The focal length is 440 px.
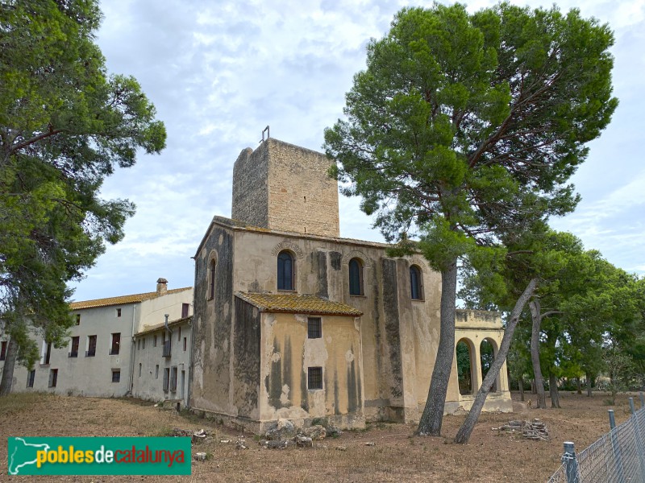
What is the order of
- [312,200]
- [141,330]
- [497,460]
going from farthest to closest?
[141,330] > [312,200] > [497,460]

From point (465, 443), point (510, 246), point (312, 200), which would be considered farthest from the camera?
point (312, 200)

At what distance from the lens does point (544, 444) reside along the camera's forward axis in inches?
509

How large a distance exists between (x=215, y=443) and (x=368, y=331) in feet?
28.4

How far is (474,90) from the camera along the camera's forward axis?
1426 centimetres

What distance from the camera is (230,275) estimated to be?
1758 centimetres

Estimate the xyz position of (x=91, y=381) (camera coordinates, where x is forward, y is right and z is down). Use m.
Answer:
(31.78, -16.56, 10.08)

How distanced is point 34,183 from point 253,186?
14093 millimetres

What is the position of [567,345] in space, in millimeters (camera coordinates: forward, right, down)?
(30203, 16668, 7112)

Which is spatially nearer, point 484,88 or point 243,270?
point 484,88

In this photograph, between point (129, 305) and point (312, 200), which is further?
point (129, 305)

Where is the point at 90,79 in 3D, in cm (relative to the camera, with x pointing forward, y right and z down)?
(1159, -606, -425)

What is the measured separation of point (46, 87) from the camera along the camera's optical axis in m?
9.80

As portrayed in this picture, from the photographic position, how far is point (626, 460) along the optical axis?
6289 mm

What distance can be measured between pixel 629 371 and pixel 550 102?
28.3m

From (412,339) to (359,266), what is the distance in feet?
13.1

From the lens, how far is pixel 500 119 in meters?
14.0

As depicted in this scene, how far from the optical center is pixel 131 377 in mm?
30391

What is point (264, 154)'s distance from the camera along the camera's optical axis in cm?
2541

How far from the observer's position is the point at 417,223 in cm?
1700

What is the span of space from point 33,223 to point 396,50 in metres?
11.8

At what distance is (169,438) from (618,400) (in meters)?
36.8

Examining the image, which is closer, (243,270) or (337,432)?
(337,432)
